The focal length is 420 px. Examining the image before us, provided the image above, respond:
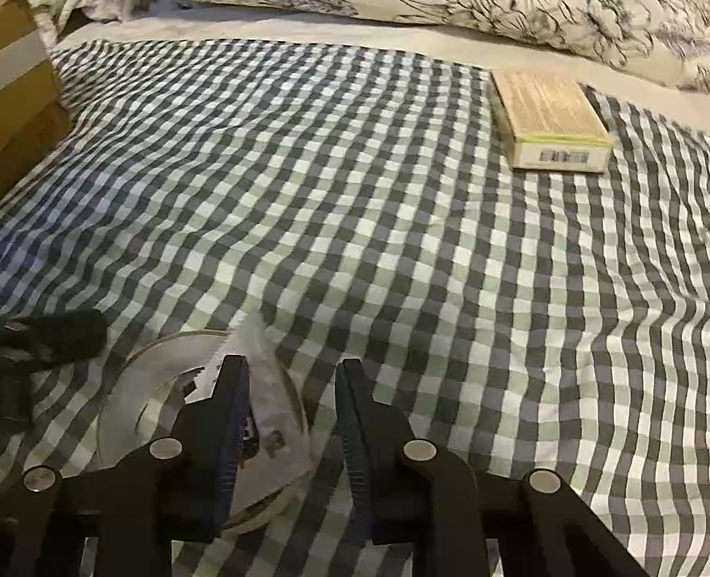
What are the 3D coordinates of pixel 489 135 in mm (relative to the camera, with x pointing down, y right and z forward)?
(-110, 103, 288)

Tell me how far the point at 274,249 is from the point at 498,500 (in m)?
0.179

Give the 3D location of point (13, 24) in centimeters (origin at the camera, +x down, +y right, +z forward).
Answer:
(-20.6, -25.9, 19.8)

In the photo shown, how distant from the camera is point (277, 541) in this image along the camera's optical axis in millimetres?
139

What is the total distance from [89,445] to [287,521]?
9.4cm

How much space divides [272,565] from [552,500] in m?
0.115

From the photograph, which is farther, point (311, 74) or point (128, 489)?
point (311, 74)

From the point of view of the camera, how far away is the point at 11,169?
248 millimetres

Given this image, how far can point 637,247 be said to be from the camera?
22.5 cm

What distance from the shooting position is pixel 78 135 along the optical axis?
0.301m

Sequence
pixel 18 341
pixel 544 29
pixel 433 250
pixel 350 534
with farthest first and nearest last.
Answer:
1. pixel 544 29
2. pixel 433 250
3. pixel 350 534
4. pixel 18 341

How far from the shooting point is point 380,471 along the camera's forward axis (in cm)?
7.4

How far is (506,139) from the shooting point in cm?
27.1

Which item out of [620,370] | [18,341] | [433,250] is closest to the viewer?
[18,341]

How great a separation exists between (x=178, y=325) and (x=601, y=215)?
25.8 cm

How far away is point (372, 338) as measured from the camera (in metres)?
0.191

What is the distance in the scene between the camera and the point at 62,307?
0.193m

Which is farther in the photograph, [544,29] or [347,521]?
[544,29]

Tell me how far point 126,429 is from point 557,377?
182 millimetres

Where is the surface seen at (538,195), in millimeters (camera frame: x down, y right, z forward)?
(-58, 122, 253)

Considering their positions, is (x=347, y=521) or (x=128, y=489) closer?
(x=128, y=489)

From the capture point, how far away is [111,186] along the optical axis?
0.814ft

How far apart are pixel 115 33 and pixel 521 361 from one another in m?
0.685
